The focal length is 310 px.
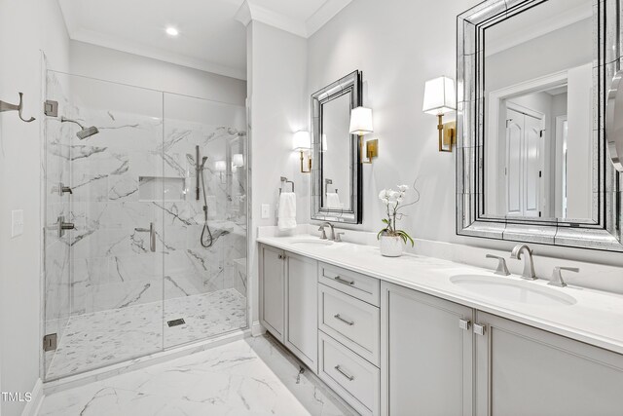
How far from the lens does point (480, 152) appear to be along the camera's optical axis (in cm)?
162

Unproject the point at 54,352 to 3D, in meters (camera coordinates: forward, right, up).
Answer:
(2.06, -1.71, -0.96)

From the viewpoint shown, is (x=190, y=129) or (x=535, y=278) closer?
(x=535, y=278)

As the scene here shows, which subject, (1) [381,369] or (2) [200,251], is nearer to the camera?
(1) [381,369]

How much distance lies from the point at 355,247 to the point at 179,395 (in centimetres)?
145

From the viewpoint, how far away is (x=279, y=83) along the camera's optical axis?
2.89 metres

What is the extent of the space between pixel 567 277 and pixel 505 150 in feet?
2.10

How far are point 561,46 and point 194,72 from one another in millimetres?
3537

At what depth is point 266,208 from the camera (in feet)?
9.16

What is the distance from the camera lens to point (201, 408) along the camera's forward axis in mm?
1744

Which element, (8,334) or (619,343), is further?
(8,334)

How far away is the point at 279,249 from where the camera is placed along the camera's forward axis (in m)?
2.37

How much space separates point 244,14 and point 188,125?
44.4 inches

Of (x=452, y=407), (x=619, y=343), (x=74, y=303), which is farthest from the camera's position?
(x=74, y=303)

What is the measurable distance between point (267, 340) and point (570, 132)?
7.99 feet

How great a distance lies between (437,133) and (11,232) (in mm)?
2231

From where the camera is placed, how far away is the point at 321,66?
287cm

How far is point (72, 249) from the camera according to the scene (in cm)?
230

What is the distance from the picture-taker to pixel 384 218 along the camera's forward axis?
2172 mm

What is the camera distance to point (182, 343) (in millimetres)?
2428

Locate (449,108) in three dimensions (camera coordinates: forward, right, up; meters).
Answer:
(1.68, 0.75, 0.54)

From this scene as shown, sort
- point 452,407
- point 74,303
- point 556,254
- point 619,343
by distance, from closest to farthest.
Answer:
point 619,343 < point 452,407 < point 556,254 < point 74,303

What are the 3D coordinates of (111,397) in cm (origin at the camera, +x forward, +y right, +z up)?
(186, -120, -114)
